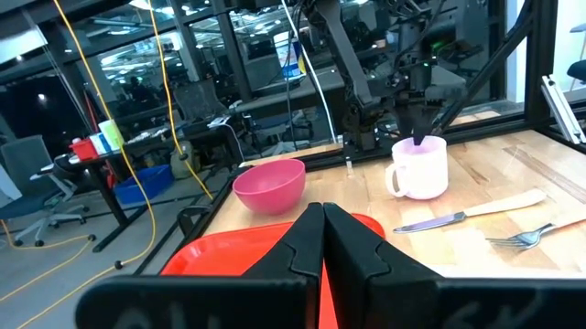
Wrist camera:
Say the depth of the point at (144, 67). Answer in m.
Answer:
3.32 m
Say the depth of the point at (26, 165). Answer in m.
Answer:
2.71 m
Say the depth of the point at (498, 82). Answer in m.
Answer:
2.86 m
